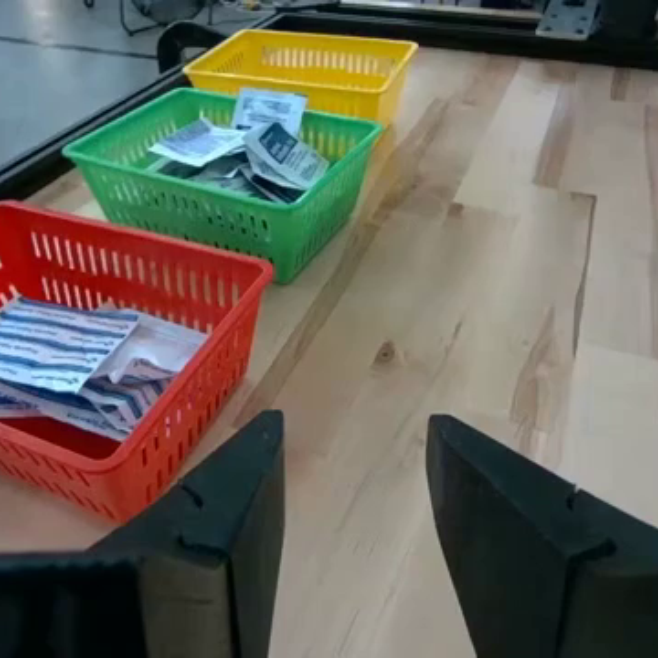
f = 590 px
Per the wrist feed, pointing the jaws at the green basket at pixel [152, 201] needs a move up.
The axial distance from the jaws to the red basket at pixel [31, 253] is 193 mm.
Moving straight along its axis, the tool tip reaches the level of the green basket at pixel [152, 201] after 241 mm.
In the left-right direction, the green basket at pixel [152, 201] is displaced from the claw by 98 mm left.
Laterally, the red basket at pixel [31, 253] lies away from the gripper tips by 148 mm left.
